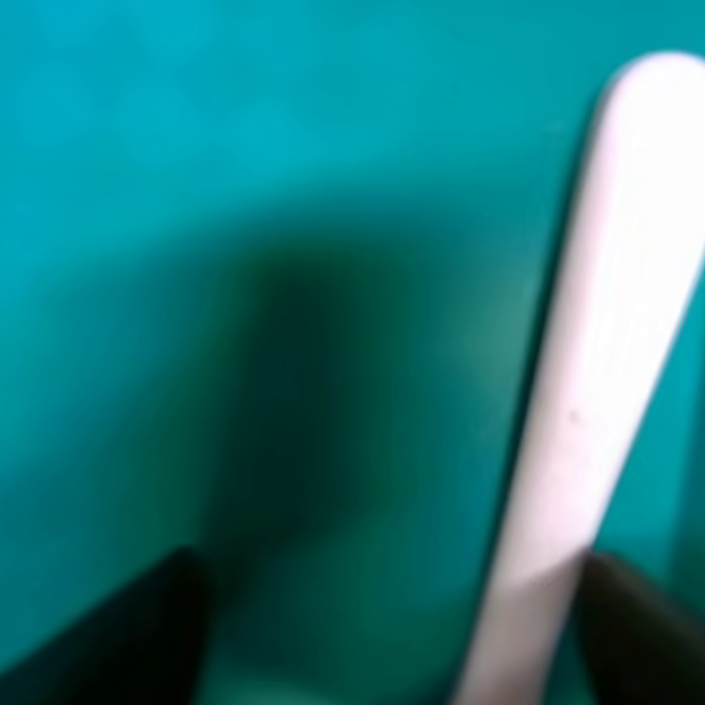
Is the gripper lined up with the white fork at (613, 333) to within 19 mm? no
How far is it from the fingertips to the teal tray at (8, 235)? I need it in mm. Number only. 83
How far away does the white fork at (613, 333) sit from the point where this was shot? I need it in mm. Number only. 98
